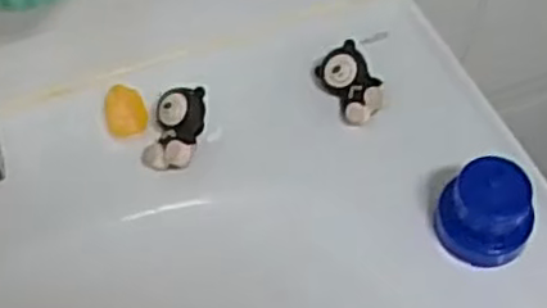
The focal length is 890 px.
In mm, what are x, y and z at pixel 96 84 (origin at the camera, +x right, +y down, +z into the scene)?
(-124, -49, 632)

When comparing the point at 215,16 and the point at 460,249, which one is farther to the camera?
the point at 215,16

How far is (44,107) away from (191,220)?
13.3 cm

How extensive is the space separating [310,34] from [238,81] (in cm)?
6.4

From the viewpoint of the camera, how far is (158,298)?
667 millimetres

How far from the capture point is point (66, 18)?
1.980 feet

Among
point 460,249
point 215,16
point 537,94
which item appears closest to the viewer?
point 460,249

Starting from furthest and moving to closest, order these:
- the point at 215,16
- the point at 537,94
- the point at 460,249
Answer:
the point at 537,94 → the point at 215,16 → the point at 460,249

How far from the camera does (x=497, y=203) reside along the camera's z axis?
54.9 cm

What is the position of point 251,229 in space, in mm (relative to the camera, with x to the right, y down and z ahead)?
(-16, 55, 662)

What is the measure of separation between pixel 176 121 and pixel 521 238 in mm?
240

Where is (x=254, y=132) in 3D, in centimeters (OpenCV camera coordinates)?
(-1.4, -1.6, 66.1)

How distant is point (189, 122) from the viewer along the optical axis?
0.60 m

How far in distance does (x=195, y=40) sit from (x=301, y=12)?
8.6 centimetres

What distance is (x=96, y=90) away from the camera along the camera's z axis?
634 mm

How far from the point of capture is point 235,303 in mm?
663

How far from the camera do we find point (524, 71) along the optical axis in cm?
100.4

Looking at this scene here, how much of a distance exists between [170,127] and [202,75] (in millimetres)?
67

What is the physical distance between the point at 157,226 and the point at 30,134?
113 mm

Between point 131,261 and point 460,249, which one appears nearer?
point 460,249

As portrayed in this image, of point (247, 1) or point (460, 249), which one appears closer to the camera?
point (460, 249)

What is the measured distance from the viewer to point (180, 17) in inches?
24.54

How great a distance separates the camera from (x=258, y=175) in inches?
26.05
